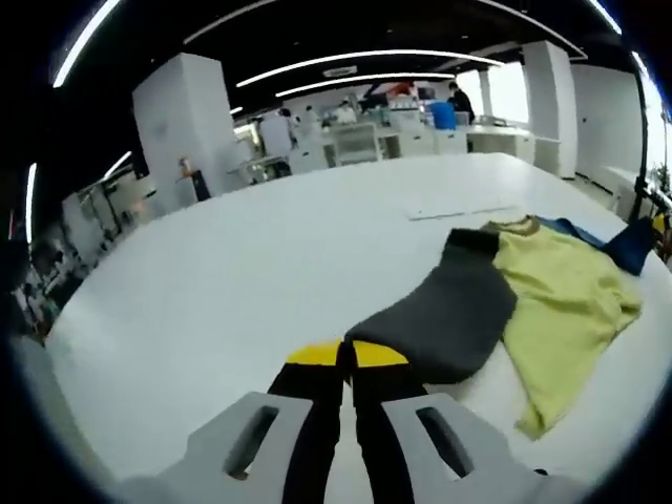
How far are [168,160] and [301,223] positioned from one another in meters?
2.68

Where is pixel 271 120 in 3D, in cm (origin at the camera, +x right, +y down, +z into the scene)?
(-77.8, -131.7, 197.1)

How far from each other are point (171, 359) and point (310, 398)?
1.061 ft

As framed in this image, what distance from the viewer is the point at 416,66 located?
180.84 inches

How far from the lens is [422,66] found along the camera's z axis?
14.875 ft

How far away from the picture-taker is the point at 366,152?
2.10m

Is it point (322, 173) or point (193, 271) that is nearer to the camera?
point (193, 271)

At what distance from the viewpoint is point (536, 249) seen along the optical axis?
28.4 centimetres

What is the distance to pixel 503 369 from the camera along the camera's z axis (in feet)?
0.53

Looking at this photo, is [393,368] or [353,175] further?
[353,175]

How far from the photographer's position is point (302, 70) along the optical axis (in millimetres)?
4429

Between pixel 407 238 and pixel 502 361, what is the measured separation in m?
0.27

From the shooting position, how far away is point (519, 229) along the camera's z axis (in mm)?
340

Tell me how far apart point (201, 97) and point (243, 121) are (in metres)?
3.72

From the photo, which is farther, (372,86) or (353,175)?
(372,86)

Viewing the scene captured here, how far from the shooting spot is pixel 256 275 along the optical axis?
0.38 m

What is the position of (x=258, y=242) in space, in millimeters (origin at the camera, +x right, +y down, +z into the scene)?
(-199, -10, 485)
